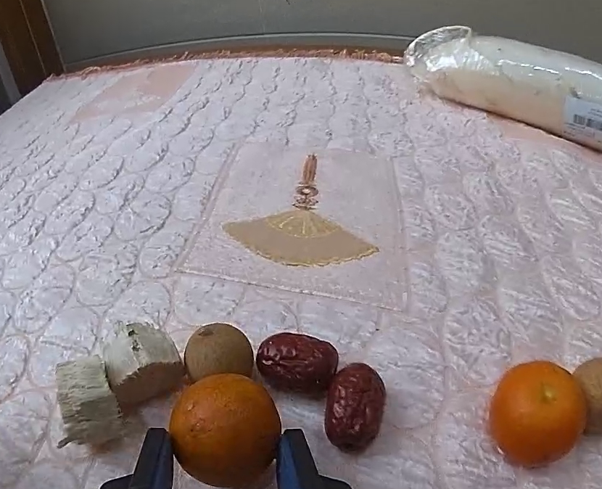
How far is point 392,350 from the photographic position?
16.4 cm

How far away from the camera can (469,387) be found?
0.150 metres

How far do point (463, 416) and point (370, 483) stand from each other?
4.2 centimetres

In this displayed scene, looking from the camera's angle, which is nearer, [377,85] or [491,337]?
[491,337]

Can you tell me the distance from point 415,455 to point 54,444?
127mm

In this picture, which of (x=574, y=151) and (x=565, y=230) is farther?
(x=574, y=151)

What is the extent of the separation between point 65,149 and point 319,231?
24.2 cm

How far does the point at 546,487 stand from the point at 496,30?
2.009 feet

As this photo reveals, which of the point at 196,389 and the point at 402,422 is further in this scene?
the point at 402,422

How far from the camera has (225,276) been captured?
199 millimetres

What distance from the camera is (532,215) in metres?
0.235

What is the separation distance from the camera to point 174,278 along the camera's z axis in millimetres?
200

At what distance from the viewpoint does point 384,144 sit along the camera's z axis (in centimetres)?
29.8

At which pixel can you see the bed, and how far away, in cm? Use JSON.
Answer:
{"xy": [140, 193], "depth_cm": 26.1}

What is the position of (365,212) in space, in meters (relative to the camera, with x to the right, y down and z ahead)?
(0.034, -0.017, 0.234)

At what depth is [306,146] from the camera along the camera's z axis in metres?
0.297

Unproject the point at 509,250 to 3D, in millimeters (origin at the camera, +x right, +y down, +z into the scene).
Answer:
(106, -1, 210)

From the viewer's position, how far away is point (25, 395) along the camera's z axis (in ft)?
0.482
